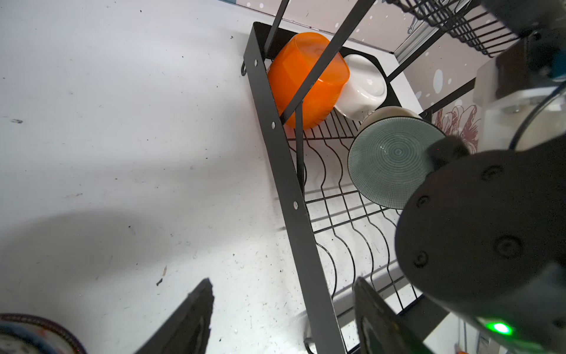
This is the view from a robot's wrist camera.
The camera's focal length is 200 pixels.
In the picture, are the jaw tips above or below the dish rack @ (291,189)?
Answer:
below
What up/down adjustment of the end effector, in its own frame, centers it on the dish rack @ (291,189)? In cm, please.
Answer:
2.8 cm down
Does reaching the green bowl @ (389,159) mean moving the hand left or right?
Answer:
right
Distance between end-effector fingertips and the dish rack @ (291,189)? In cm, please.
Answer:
13.3 cm
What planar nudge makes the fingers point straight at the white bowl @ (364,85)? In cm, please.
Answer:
14.3 cm to the right, 5.9 cm up
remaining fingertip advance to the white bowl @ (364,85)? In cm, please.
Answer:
29.7 cm
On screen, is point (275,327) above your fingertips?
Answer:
no
